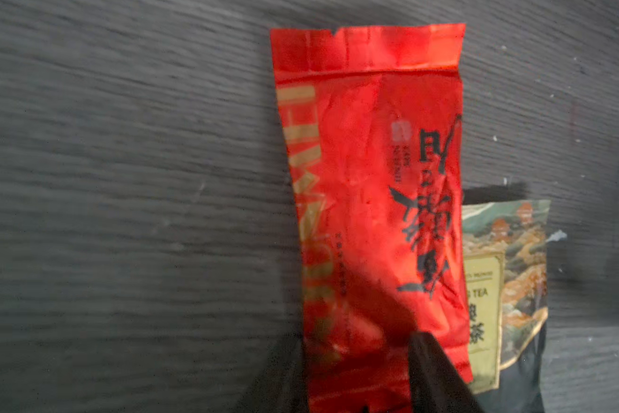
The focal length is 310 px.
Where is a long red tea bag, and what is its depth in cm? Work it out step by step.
Position in the image: (369, 176)
Opposite edges: (300, 248), (462, 244)
Size in the image = sqrt((462 - 300)^2 + (248 - 244)^2) = 162 px
Physical size ≈ 4.6 cm
Distance = focal length * physical size / size in the image = 310 * 4.6 / 162 = 8.8 cm
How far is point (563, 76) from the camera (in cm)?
13.3
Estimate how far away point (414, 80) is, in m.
0.084
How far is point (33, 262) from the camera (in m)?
0.073
